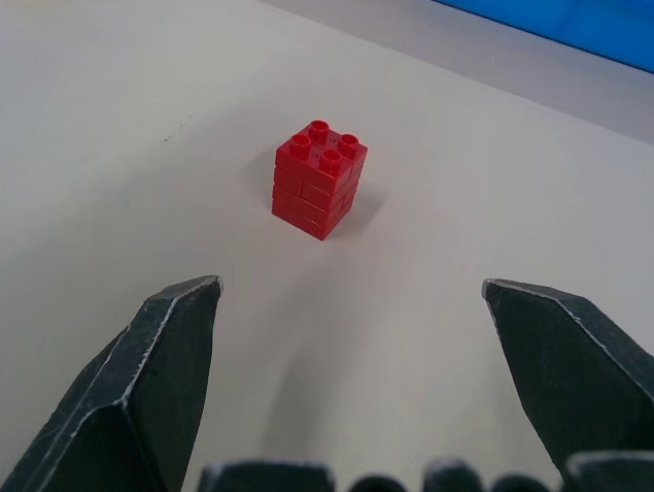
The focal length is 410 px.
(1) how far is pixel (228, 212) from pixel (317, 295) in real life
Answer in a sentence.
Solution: The real-world distance between pixel (317, 295) and pixel (228, 212) is approximately 6.1 cm.
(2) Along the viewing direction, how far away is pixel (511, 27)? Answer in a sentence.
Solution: The distance between the lens and pixel (511, 27) is 45.2 cm.
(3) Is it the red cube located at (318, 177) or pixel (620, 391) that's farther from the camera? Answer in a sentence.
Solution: Of the two, the red cube located at (318, 177) and pixel (620, 391), the farther is the red cube located at (318, 177).
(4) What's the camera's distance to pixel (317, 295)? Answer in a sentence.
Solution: The camera's distance to pixel (317, 295) comes out to 16.6 cm.
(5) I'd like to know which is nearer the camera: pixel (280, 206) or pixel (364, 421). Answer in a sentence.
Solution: Pixel (280, 206) and pixel (364, 421) differ in depth, and the closer of them is pixel (364, 421).
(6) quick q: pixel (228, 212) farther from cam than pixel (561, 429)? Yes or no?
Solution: Yes
